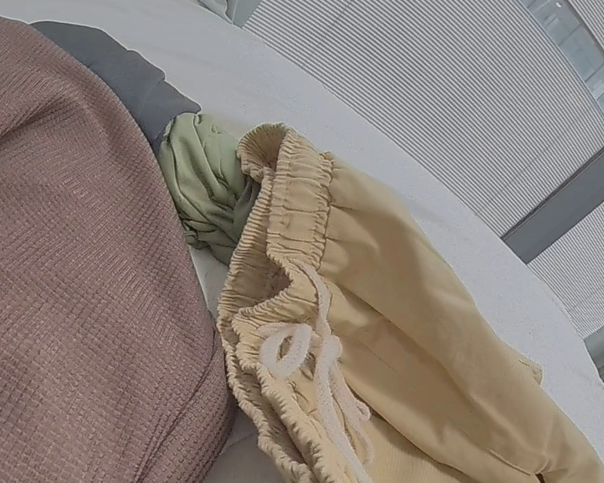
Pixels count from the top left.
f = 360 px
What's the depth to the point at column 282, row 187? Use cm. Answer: 17.1
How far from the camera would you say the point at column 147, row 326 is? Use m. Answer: 0.127
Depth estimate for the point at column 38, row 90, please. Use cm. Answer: 14.0
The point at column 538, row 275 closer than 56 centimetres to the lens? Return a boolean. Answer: False
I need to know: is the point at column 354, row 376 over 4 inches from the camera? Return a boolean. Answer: True
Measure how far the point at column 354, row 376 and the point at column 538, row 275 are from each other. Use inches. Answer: 61.2
